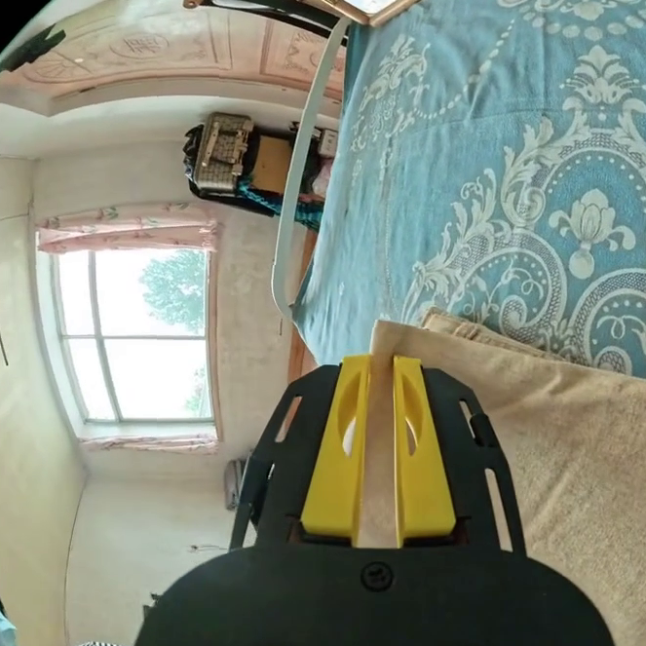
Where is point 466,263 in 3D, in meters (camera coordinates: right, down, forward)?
(0.143, -0.065, 0.253)

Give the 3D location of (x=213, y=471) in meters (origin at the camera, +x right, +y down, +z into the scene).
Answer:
(-1.856, 2.258, 3.862)

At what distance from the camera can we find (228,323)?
3290 mm

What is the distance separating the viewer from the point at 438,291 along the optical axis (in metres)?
0.29

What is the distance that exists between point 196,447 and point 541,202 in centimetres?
439.4

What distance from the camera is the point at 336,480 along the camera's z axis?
0.211ft

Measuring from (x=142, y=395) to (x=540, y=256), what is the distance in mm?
4438

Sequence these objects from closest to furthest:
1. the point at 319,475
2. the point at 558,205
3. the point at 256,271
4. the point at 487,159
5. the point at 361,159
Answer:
the point at 319,475 < the point at 558,205 < the point at 487,159 < the point at 361,159 < the point at 256,271

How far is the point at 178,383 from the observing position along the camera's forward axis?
3520 mm

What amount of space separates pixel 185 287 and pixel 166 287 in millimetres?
246

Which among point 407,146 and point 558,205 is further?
point 407,146

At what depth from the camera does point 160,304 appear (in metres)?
3.10

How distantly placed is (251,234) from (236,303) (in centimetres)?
80.8

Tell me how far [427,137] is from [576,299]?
0.31 m

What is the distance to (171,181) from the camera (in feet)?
8.33

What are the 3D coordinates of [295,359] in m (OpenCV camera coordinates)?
(-0.356, 0.449, 3.492)

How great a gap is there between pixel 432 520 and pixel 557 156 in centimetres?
27.1

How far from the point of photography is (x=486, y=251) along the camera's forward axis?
0.745 feet

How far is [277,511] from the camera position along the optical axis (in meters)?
0.06

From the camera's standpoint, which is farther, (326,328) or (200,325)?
(200,325)

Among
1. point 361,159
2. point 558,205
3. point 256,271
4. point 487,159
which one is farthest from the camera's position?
point 256,271

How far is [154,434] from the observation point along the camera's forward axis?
3525mm

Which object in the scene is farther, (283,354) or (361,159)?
(283,354)
